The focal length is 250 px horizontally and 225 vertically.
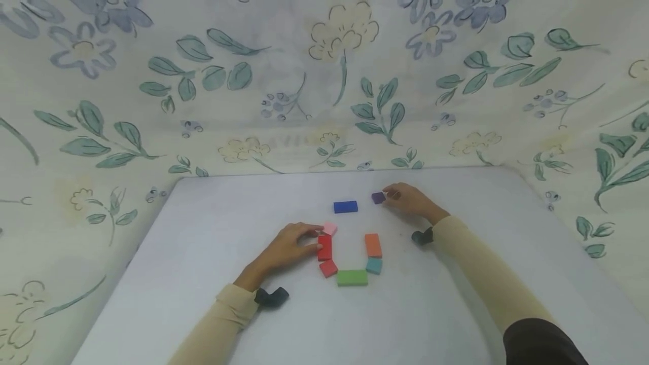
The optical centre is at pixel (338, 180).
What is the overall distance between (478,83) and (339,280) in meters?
0.552

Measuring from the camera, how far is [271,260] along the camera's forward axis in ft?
1.519

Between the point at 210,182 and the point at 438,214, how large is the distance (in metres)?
0.606

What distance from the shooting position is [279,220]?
608mm

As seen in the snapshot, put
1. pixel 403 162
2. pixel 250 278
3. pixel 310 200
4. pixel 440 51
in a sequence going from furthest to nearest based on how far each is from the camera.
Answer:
pixel 403 162, pixel 310 200, pixel 440 51, pixel 250 278

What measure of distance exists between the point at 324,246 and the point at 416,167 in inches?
15.10

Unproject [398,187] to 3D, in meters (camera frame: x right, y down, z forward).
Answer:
(0.148, 0.018, 0.607)

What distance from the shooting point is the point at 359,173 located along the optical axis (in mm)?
735

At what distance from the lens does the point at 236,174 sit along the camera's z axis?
71.2cm

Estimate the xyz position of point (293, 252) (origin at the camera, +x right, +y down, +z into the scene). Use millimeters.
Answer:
(-91, 158, 487)

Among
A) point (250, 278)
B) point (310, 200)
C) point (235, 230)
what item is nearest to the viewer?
point (250, 278)

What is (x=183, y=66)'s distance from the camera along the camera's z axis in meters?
0.470

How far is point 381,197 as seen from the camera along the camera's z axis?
65.4 cm

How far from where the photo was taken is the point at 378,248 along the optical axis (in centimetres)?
54.8

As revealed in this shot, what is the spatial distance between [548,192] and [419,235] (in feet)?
1.251

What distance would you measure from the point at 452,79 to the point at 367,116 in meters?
0.201

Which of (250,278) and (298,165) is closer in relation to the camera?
(250,278)

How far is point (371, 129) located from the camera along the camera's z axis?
24.62 inches

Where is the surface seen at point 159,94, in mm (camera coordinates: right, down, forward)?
(-372, -199, 508)

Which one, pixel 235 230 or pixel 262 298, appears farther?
pixel 235 230

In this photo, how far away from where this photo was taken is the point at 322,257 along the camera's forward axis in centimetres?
53.1

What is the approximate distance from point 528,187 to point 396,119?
1.405ft
